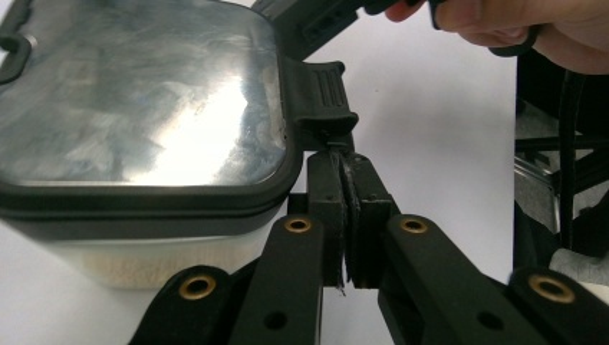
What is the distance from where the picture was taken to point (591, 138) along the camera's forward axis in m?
1.077

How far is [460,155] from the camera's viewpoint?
223 millimetres

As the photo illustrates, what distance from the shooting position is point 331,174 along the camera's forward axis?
0.089 metres

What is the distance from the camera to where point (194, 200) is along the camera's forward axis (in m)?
0.069

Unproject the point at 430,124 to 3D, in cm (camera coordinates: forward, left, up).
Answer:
(23.0, -9.3, 3.6)

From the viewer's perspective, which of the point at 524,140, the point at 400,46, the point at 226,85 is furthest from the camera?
the point at 524,140

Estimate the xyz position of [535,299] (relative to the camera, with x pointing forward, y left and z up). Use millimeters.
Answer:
(54, -40, -22)

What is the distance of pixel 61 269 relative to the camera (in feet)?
0.419

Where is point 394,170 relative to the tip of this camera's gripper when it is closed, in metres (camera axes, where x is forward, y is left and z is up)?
(0.089, -0.048, 0.003)

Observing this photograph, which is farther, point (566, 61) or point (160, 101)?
point (566, 61)

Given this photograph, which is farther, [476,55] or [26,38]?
[476,55]

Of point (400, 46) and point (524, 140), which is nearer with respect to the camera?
point (400, 46)

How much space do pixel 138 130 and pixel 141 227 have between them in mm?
23

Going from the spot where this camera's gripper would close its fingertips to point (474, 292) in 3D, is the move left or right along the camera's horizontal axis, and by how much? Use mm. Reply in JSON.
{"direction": "right", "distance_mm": 19}

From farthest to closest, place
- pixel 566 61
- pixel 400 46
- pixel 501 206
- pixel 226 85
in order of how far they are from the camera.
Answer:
pixel 400 46, pixel 501 206, pixel 566 61, pixel 226 85

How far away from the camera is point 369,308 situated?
0.154 m

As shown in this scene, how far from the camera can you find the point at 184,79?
83 millimetres

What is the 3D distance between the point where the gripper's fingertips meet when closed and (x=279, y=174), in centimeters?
3.8

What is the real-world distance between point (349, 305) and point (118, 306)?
0.102 meters

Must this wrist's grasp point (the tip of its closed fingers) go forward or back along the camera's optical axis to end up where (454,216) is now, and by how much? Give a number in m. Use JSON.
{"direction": "forward", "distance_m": 0.083}

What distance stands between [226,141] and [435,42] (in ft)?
0.891

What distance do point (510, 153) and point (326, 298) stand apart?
188 mm

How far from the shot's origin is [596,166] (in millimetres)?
1104

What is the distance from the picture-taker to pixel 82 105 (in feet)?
0.235

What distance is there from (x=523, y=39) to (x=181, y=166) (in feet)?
0.525

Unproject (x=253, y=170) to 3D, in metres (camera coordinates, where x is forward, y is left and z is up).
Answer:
(0.075, 0.012, 0.001)
